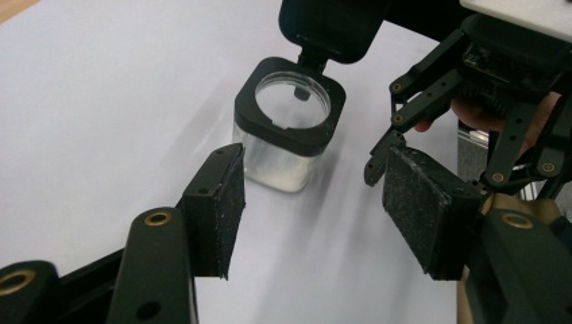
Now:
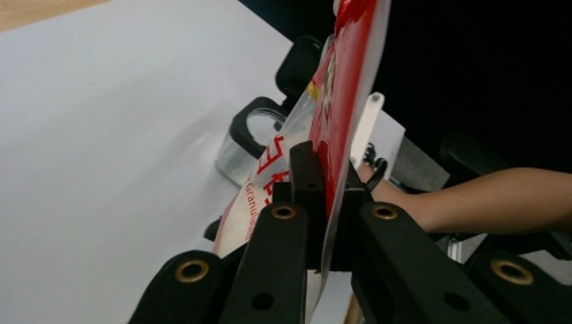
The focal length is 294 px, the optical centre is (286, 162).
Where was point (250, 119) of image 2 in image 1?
[260, 94]
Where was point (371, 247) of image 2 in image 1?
on the gripper
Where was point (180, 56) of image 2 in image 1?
[152, 39]
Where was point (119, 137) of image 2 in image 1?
[100, 165]
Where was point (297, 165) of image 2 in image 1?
on the gripper
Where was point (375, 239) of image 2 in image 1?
on the gripper
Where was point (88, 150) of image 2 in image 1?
[64, 195]
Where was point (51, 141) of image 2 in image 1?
[12, 197]
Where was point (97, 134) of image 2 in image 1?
[71, 170]
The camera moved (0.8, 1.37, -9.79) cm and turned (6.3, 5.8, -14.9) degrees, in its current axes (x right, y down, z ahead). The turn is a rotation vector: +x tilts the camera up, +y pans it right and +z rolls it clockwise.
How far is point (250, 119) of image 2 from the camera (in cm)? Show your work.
Same point in image 1: (260, 94)
Lens distortion: small
Corrected for the turn = (260, 94) rotated by (-6.3, -5.8, 14.9) degrees = (245, 118)
Parallax in x = 245 - 250 = -5 px, too small to triangulate
Estimated depth ≈ 32.1 cm
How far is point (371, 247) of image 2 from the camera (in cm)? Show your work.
Same point in image 1: it moves with the camera, so can't triangulate
Estimated depth ≈ 6.7 cm
